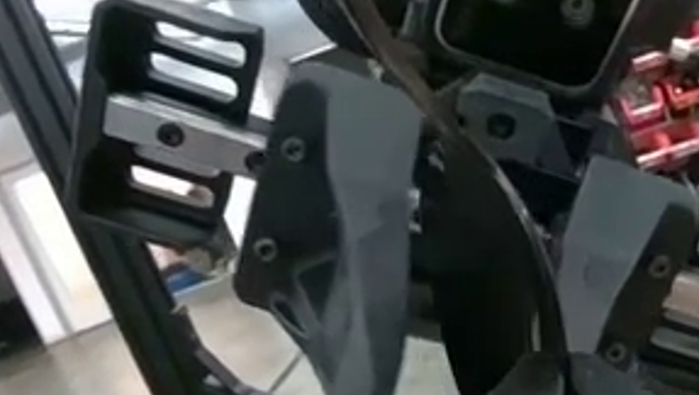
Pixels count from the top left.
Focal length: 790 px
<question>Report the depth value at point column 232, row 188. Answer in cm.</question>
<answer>21.5</answer>
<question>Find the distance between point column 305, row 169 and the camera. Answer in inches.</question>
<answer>6.9</answer>
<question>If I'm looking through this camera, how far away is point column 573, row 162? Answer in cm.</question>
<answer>19.5</answer>
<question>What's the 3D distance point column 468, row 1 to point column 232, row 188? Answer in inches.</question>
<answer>3.1</answer>
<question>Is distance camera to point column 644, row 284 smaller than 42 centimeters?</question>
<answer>yes</answer>
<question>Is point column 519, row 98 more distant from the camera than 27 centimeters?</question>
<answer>no</answer>
